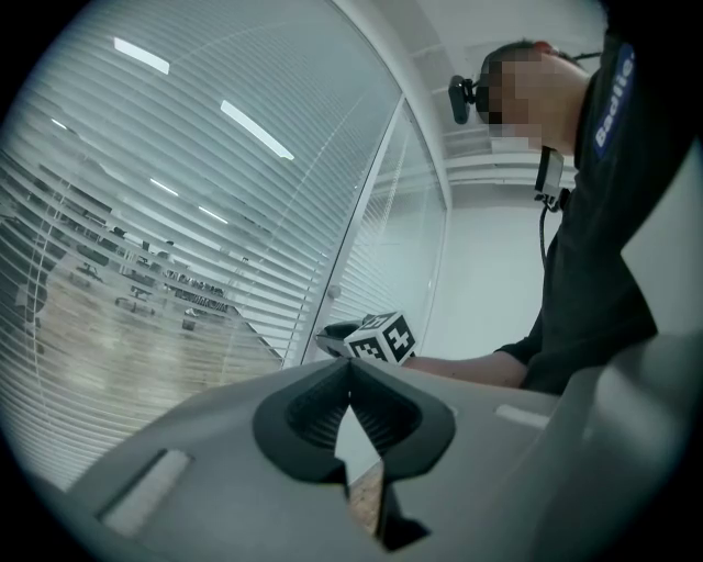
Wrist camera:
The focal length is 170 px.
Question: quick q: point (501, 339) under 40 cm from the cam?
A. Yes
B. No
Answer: B

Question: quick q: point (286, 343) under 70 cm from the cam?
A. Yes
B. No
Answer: A

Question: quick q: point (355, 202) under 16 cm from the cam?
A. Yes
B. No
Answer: B

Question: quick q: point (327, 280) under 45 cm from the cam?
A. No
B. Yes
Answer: B

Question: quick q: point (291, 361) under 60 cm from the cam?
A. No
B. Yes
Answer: B

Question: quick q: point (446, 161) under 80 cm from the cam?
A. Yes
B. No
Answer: B

